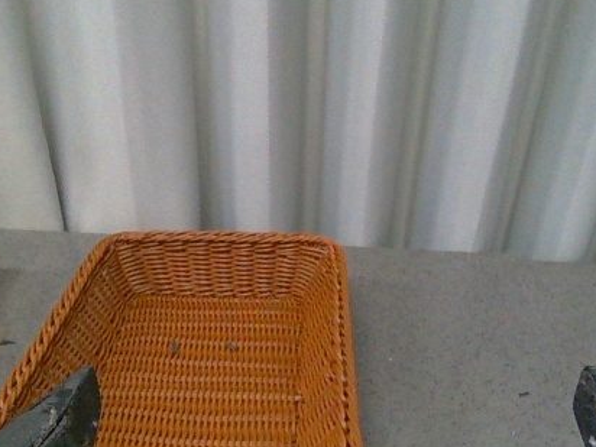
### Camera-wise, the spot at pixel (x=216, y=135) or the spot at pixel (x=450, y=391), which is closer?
The spot at pixel (x=450, y=391).

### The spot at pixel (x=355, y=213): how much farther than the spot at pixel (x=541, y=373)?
19.8 cm.

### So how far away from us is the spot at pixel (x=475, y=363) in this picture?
52.1 cm.

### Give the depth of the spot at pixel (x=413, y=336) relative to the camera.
55.5 cm.

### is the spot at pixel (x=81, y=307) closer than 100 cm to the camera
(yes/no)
Yes.

